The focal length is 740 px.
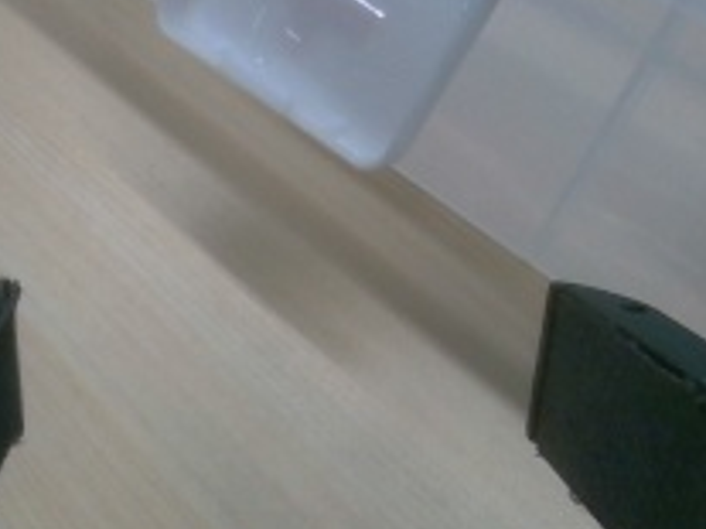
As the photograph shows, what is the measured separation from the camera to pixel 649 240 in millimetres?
215

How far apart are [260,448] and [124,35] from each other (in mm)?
144

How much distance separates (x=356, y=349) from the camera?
19.0 cm

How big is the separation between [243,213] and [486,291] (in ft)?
0.222

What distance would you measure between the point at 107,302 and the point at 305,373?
0.055 metres

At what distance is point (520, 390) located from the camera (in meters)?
0.190

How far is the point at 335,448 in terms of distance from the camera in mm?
177

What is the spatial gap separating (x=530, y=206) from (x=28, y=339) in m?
0.140

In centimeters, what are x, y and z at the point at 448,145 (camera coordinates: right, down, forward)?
(2.6, -3.5, 22.4)

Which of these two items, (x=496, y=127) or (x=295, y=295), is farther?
(x=496, y=127)

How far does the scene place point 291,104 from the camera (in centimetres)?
15.7

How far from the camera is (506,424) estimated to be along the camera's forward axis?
18.5cm

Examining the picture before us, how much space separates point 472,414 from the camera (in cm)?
18.5

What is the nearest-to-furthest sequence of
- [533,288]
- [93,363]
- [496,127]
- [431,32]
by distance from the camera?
[431,32], [93,363], [533,288], [496,127]

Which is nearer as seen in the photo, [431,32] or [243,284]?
[431,32]

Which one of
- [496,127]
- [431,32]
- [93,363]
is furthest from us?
[496,127]

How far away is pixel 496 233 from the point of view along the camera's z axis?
0.211 m

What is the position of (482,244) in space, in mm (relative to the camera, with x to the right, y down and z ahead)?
(33, -5, 209)

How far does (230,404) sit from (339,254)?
0.051 meters

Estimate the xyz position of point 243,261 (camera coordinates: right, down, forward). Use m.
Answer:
(-0.030, -0.001, 0.199)

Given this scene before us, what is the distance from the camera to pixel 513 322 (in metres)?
0.199

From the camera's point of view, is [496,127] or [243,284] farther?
[496,127]

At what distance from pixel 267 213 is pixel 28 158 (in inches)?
2.92
